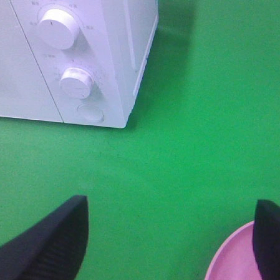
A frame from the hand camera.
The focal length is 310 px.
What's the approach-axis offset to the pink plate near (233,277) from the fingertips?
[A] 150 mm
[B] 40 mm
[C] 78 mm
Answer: [A] 150 mm
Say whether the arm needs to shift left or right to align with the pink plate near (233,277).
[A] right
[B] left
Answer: [A] right
